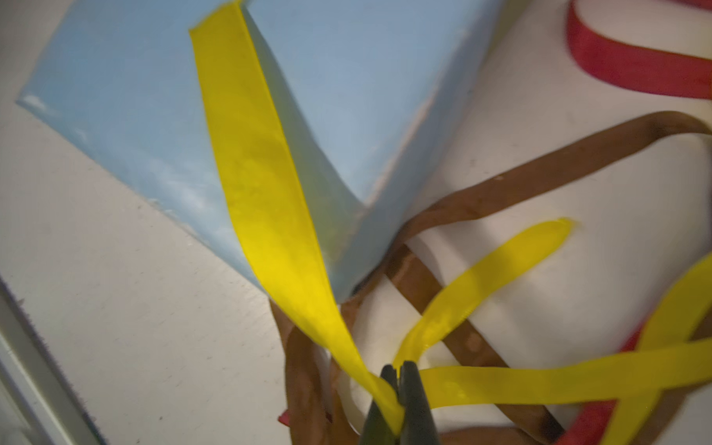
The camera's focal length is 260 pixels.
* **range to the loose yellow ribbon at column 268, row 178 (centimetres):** 8
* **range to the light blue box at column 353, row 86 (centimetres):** 9
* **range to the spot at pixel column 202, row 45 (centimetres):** 10
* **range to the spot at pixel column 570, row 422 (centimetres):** 14
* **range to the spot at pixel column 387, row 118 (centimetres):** 9
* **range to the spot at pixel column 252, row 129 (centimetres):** 9
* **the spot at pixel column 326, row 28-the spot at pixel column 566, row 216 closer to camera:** spot at pixel column 326, row 28
